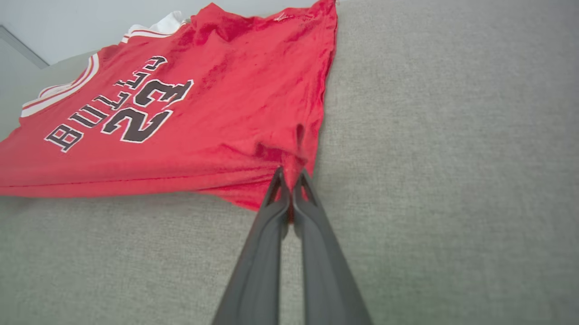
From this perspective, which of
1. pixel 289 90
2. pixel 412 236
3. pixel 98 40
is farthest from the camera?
pixel 98 40

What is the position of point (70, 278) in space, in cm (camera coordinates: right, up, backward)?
(-16.8, -9.1, -16.0)

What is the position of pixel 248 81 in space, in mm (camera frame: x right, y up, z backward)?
(-41, 79, -223)

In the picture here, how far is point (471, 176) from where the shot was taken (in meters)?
0.138

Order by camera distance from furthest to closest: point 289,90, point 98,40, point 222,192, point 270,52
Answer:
point 98,40 > point 270,52 > point 289,90 > point 222,192

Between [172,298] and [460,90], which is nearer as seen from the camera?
[172,298]

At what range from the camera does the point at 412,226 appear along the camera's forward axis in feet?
0.427

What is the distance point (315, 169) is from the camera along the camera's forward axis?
15.9 centimetres

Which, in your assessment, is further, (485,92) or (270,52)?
(270,52)

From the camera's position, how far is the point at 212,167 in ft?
0.532

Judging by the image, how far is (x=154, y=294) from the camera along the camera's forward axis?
0.143 m

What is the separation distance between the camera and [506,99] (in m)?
0.162

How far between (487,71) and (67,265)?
1.242 ft

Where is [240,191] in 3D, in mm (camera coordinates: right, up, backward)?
(-34, -22, -155)

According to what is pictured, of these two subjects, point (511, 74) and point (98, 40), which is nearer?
point (511, 74)

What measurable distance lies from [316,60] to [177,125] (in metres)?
0.146

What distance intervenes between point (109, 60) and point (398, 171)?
429mm

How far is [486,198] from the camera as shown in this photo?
0.130m

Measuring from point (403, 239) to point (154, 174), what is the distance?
0.183 meters

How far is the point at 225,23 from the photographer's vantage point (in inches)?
11.06

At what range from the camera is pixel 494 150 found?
14.3cm

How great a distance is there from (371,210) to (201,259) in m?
0.115

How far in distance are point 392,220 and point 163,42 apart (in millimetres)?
371
